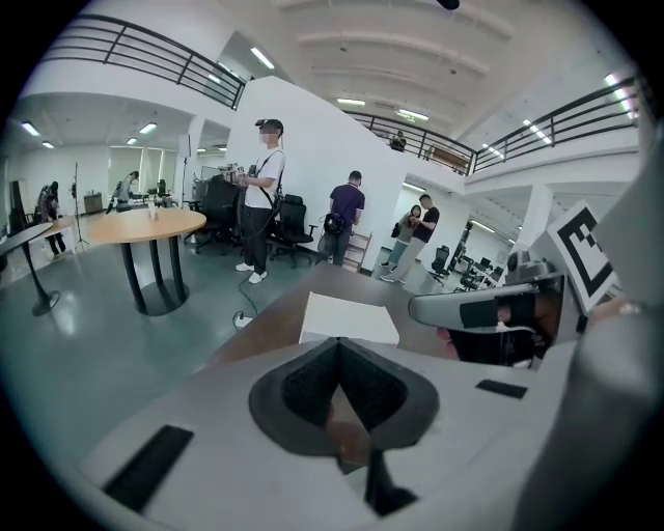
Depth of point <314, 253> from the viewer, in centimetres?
Measured from the camera, point <314, 253> is 302.2 cm away.

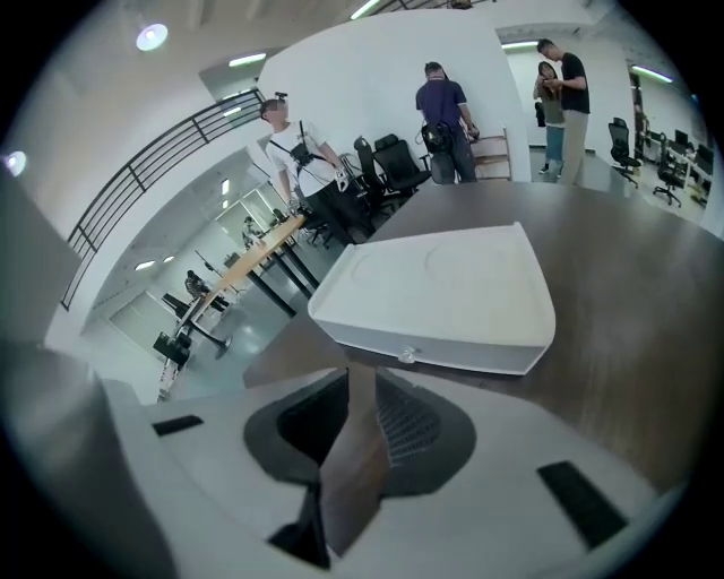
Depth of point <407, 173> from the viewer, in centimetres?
Measured from the camera, point <407, 173> is 212.5 cm away.

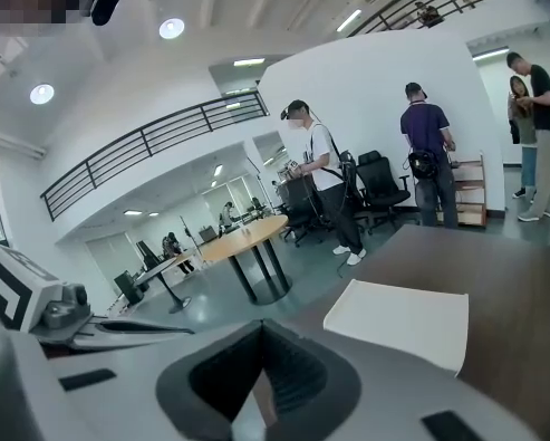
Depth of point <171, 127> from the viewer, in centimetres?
Measured from the camera, point <171, 127> is 333.0 cm away.

